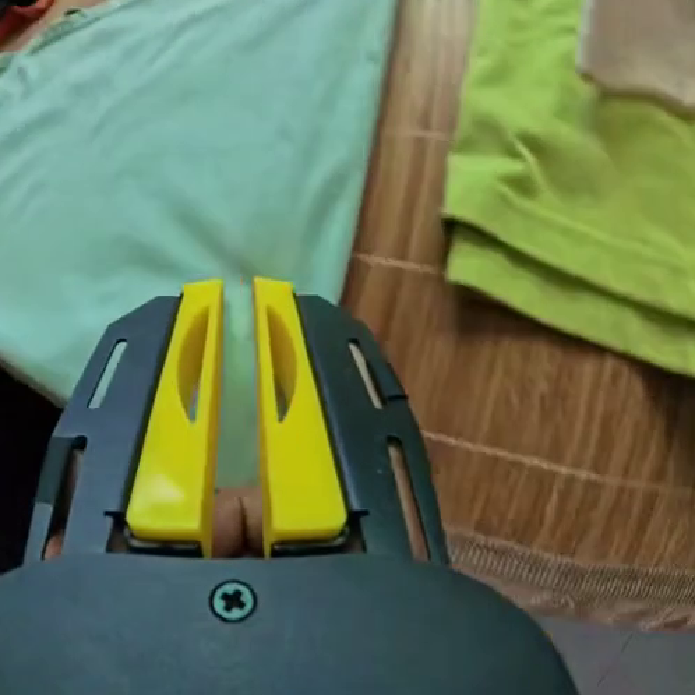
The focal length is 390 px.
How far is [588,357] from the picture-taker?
0.161 metres

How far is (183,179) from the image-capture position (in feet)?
0.682

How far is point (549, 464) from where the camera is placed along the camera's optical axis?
0.161m

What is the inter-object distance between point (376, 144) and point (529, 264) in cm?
10.0

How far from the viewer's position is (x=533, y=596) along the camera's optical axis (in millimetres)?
153

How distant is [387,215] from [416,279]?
1.41 inches

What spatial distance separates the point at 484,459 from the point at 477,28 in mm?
233

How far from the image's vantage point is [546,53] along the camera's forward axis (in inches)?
6.47

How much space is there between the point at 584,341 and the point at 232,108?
0.231 m

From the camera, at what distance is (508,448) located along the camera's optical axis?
0.544ft

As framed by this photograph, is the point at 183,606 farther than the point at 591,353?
No

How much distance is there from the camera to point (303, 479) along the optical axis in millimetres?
71

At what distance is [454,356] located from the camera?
0.176 metres

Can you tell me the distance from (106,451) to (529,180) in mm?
187

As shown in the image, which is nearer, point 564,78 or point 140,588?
point 140,588

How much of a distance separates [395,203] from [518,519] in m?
0.157

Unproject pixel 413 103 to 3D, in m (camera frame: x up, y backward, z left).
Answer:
(0.130, -0.191, -0.043)

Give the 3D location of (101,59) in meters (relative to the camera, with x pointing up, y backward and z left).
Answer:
(0.276, -0.255, 0.219)

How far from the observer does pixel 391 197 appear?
19.0 cm

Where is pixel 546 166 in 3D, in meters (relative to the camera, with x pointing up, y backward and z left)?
(0.078, -0.160, -0.095)

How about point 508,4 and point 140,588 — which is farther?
point 508,4
